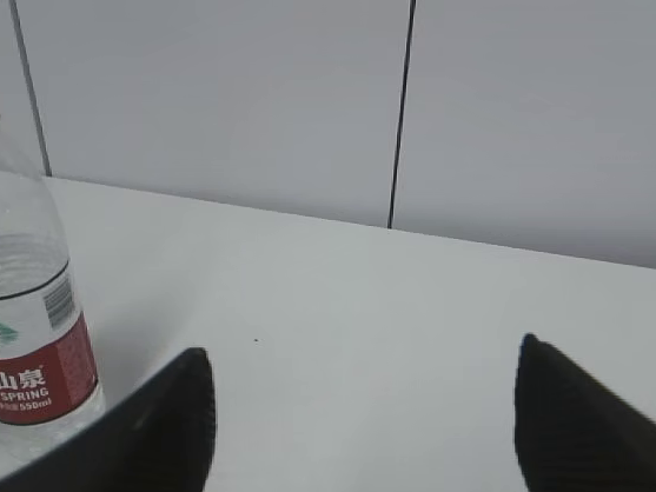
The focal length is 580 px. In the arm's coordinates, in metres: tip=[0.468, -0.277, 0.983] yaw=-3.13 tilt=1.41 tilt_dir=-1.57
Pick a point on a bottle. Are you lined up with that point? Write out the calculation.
Bottle: pixel (33, 319)
Where the gripper would land if lowered straight down: below the image
Offset right in the image ≈ -0.158 m
Offset up in the image ≈ 0.151 m
Image right, in the arm's axes = (cos(yaw), sin(yaw)) = (cos(-3.13), sin(-3.13)) = (-1.000, -0.012)
Image up, in the arm's axes = (-sin(yaw), cos(yaw)) = (0.012, -1.000)
Move = offset right * image right + offset up * image up = -0.158 * (-1.000, -0.012) + 0.151 * (0.012, -1.000) = (0.160, -0.149) m
New position = tip + move = (0.468, -0.277) + (0.160, -0.149) = (0.628, -0.426) m
Distance to move = sqrt(0.160^2 + (-0.149)^2) = 0.219 m
Lined up (within 0.02 m)? 0.219 >= 0.02, so no
